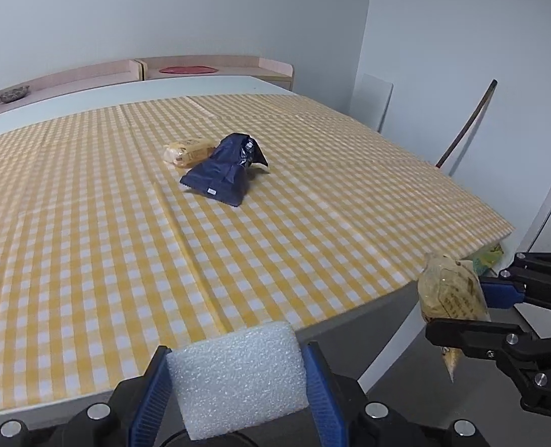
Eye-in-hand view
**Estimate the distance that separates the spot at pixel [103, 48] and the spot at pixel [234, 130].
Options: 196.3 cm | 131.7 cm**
131.7 cm

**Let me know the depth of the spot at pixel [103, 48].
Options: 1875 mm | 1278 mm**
1278 mm

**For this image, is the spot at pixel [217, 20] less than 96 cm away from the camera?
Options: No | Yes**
No

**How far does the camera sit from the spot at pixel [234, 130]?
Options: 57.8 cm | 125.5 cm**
57.8 cm

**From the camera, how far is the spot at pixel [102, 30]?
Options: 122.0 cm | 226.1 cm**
122.0 cm

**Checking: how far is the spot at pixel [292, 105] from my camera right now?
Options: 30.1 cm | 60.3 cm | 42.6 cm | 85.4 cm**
85.4 cm

